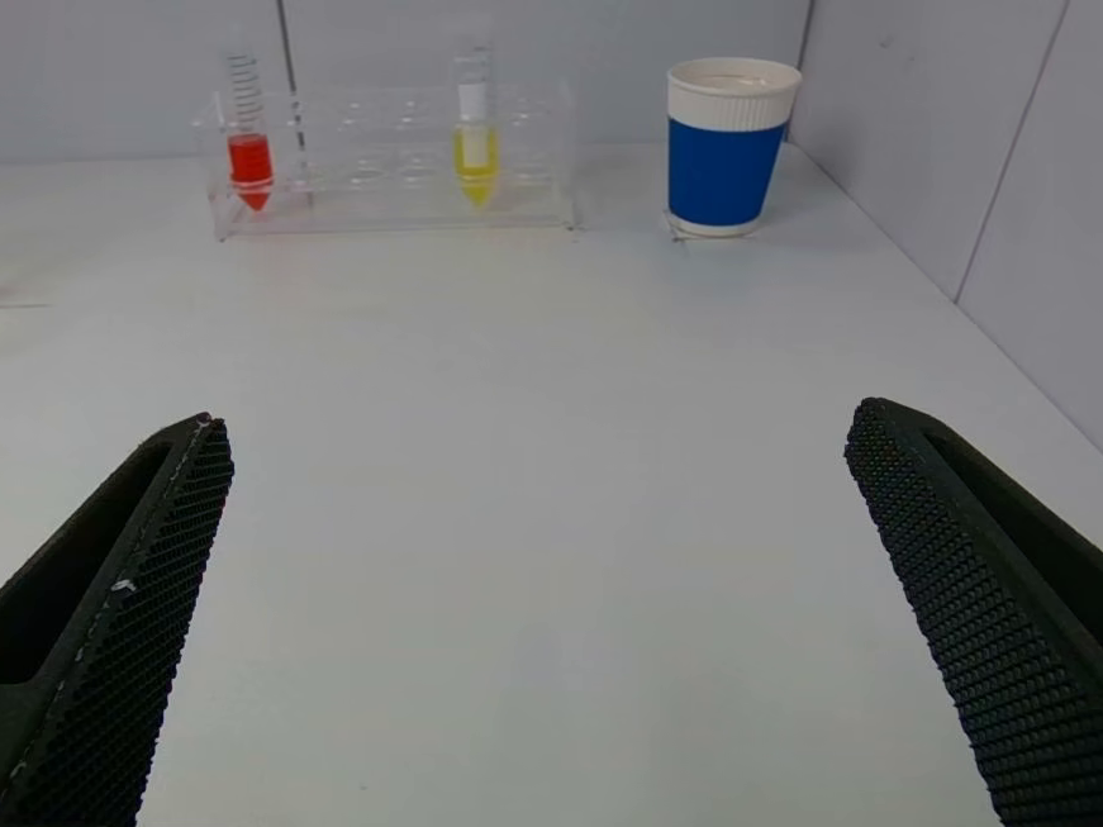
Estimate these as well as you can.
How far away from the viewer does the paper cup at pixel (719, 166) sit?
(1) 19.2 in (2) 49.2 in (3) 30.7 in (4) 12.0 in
(1) 19.2 in
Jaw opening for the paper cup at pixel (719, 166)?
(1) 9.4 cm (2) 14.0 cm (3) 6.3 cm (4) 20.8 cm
(3) 6.3 cm
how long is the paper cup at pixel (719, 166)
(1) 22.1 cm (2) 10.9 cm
(2) 10.9 cm
